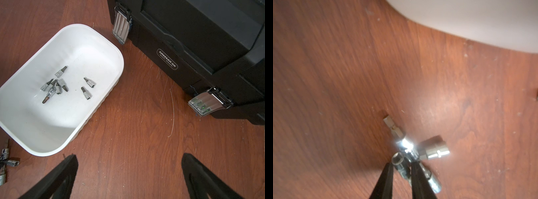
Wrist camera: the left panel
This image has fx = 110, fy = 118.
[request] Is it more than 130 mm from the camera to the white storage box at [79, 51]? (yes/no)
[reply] yes
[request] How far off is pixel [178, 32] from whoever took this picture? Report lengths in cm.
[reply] 18.6 cm
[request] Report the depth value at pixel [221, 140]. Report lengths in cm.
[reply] 28.3 cm
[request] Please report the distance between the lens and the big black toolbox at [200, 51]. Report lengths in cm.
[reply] 18.2 cm
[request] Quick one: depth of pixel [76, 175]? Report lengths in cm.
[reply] 24.2 cm
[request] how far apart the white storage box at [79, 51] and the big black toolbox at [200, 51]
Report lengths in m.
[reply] 0.282 m
